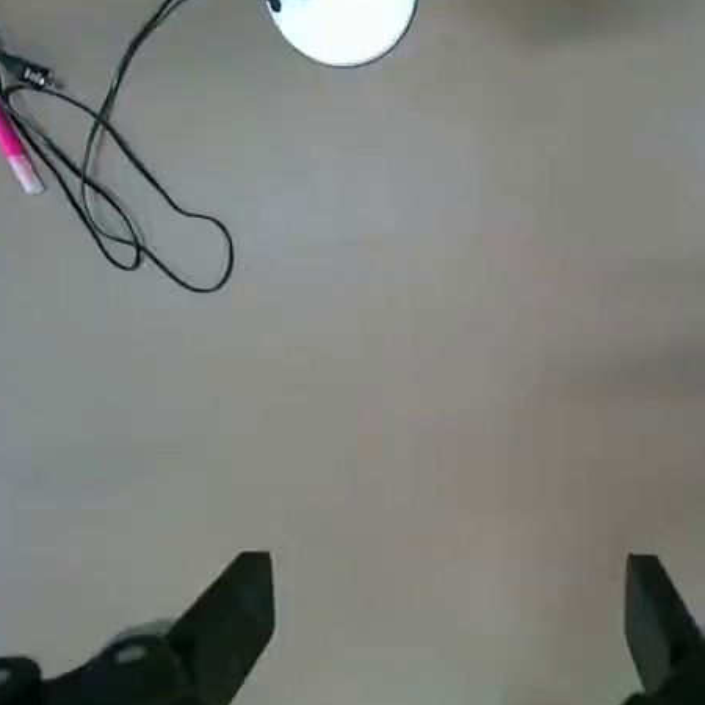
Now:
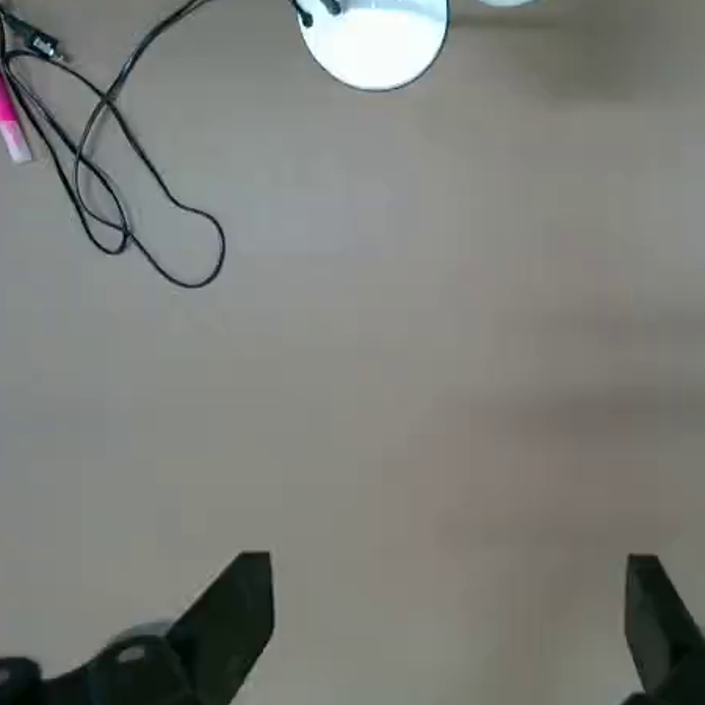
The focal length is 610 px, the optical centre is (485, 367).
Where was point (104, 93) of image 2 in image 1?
[97, 113]
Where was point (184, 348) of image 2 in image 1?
[208, 353]
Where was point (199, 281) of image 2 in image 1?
[212, 285]
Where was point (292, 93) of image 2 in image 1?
[274, 83]
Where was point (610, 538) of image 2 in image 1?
[658, 497]
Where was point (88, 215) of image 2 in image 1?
[101, 235]
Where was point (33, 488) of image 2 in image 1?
[92, 502]
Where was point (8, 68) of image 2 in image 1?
[8, 104]
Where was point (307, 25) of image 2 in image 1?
[276, 10]
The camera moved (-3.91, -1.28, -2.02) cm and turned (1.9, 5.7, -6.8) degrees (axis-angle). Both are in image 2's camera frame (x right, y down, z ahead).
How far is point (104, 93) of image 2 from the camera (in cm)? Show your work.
In image 1: (97, 113)
Lens distortion: small
Corrected for the turn = (97, 113) rotated by (-1.9, -5.7, 6.8) degrees = (47, 70)
Parallax in x = 47 − 104 = -57 px
Pixels from centre = 47 − 485 = -438 px
Depth = (focal length × move right − pixels from centre × move ahead) / parallax = (610 × (-3.91) − (-438) × (-2.02)) / (-57) = (-2385.1 − 884.76) / (-57) = -3269.86 / (-57) = 57.4 cm
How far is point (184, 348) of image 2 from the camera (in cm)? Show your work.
In image 1: (208, 353)
Lens distortion: small
Corrected for the turn = (208, 353) rotated by (-1.9, -5.7, 6.8) degrees = (134, 335)
Parallax in x = 134 − 184 = -50 px
Pixels from centre = 134 − 485 = -351 px
Depth = (focal length × move right − pixels from centre × move ahead) / parallax = (610 × (-3.91) − (-351) × (-2.02)) / (-50) = (-2385.1 − 709.02) / (-50) = -3094.12 / (-50) = 61.9 cm
